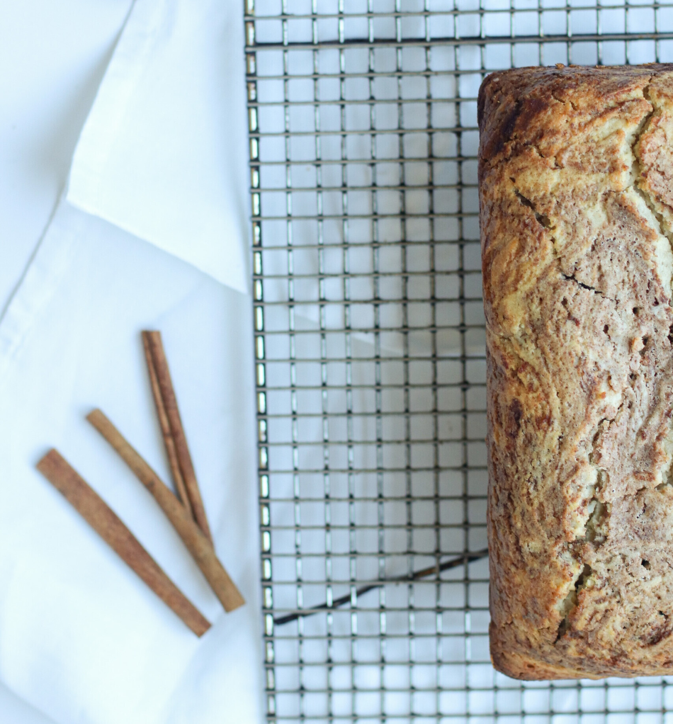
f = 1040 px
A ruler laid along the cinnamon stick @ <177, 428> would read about 8 cm.
